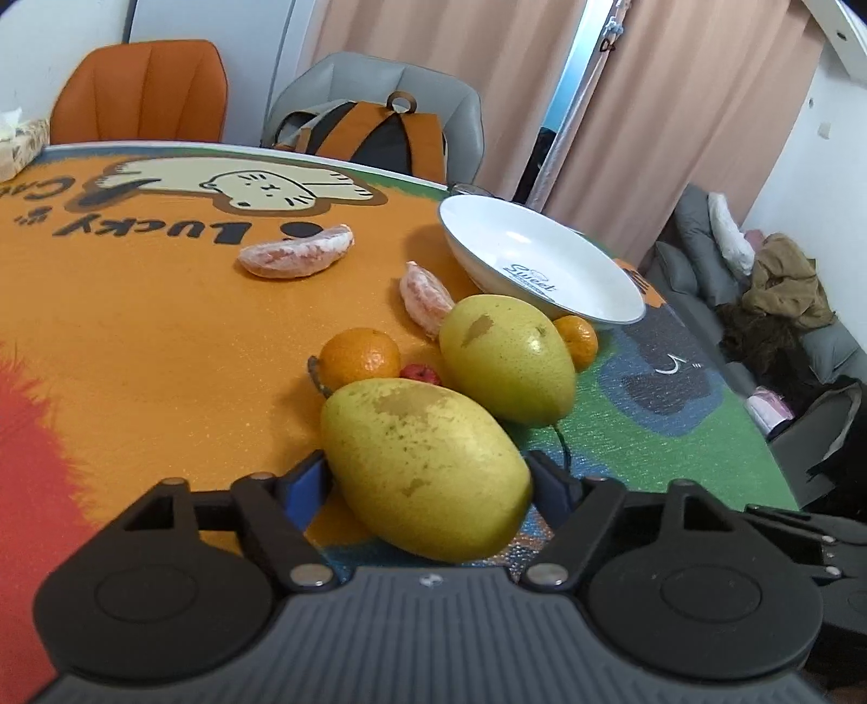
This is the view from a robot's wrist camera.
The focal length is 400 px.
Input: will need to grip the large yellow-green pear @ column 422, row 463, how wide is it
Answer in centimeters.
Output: Probably around 7.2 centimetres.
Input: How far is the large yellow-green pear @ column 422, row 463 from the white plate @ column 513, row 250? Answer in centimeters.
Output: Estimated: 31.5 centimetres.
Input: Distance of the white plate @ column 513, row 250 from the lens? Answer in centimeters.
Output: Its depth is about 38.6 centimetres.
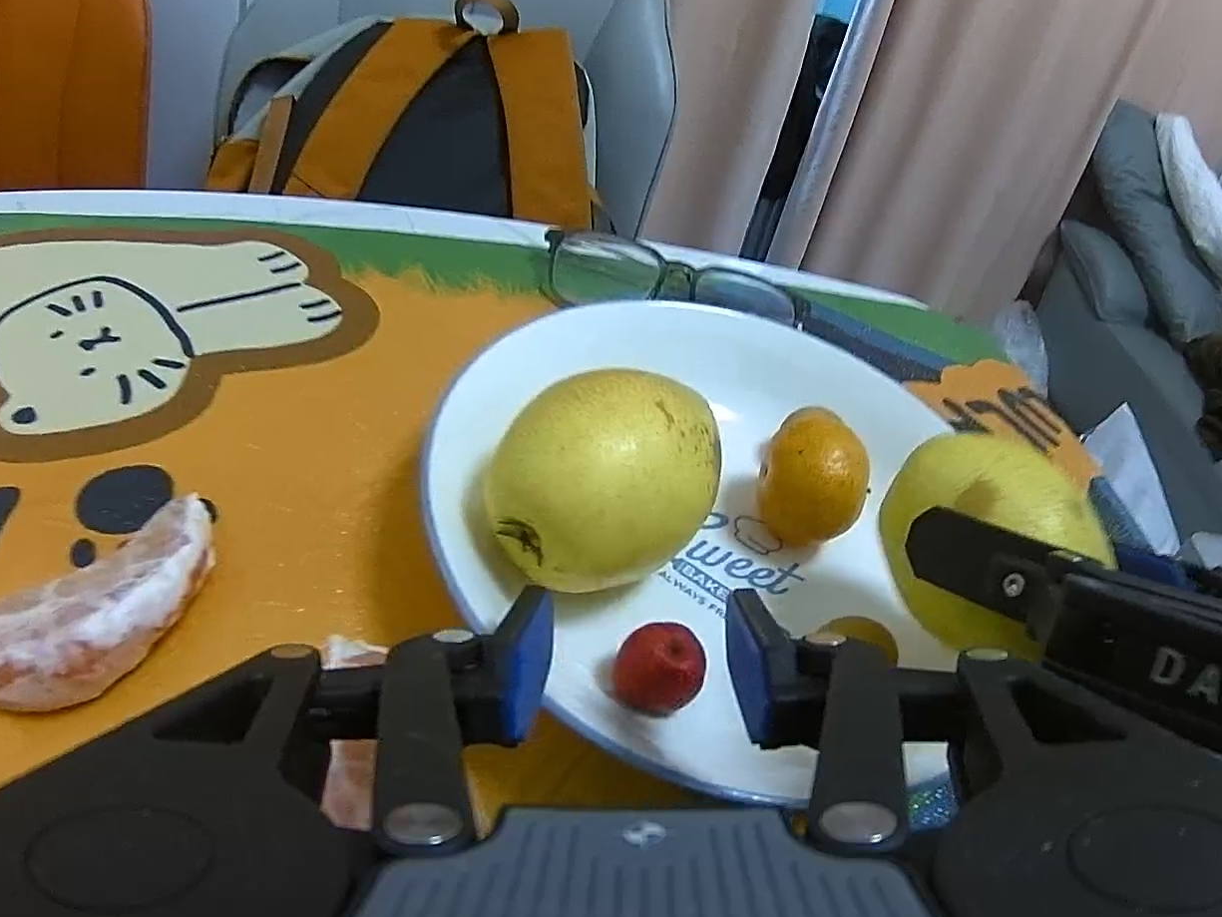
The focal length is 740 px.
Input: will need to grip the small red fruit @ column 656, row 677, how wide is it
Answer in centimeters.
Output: Probably around 2.2 centimetres.
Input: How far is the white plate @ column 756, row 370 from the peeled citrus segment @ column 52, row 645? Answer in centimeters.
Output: Estimated: 26.2 centimetres.
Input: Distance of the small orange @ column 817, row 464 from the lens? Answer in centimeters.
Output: Its depth is about 23.8 centimetres.
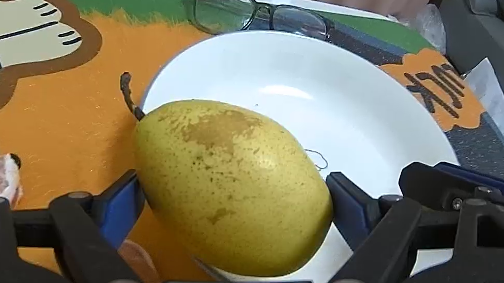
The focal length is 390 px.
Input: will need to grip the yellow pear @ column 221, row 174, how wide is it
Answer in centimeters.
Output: Probably around 5.1 centimetres.
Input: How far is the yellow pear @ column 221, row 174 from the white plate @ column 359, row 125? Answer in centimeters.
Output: Estimated: 18.3 centimetres.
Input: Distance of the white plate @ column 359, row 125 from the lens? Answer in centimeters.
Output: Its depth is about 27.1 centimetres.
